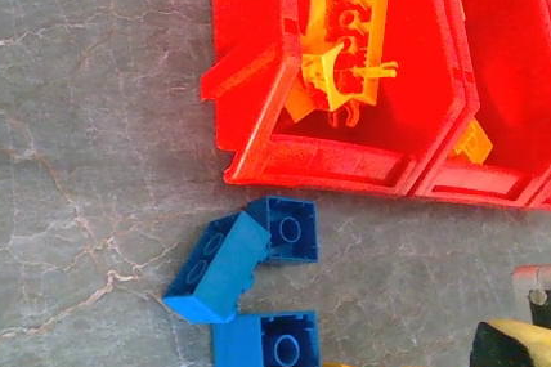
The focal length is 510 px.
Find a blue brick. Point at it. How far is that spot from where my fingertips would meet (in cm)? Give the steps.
Where the fingertips would meet: at (220, 348), depth ≈ 9.4 cm
Blue brick: at (267, 353), depth ≈ 21.5 cm
Ahead = object depth - fingertip depth = 21.5 - 9.4 = 12.1 cm
Right of the fingertips ≈ 2.1 cm
Down from the fingertips ≈ 4.7 cm
Total distance = √(ahead² + right² + down²) = √(12.1² + 2.1² + 4.7²) = 13.1 cm
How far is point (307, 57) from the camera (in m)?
0.261
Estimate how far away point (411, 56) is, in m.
0.288
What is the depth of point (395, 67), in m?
0.272
